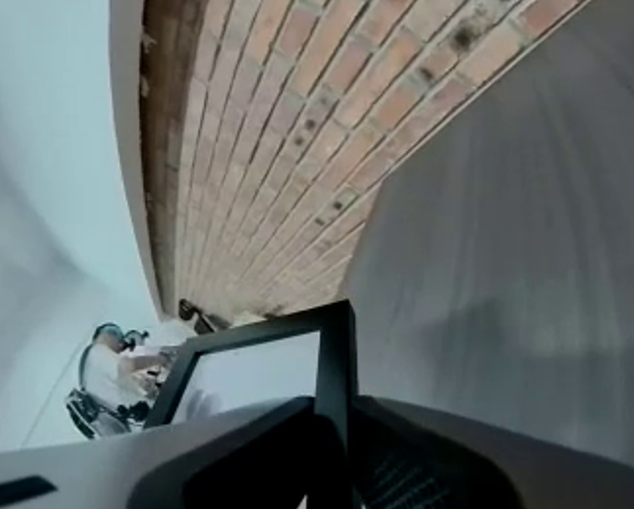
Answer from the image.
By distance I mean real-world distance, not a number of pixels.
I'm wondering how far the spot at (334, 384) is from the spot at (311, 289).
About 1.232 m.
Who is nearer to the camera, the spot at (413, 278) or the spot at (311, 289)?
The spot at (413, 278).
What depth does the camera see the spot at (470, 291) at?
About 0.225 m.
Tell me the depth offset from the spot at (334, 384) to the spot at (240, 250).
About 1.199 m.
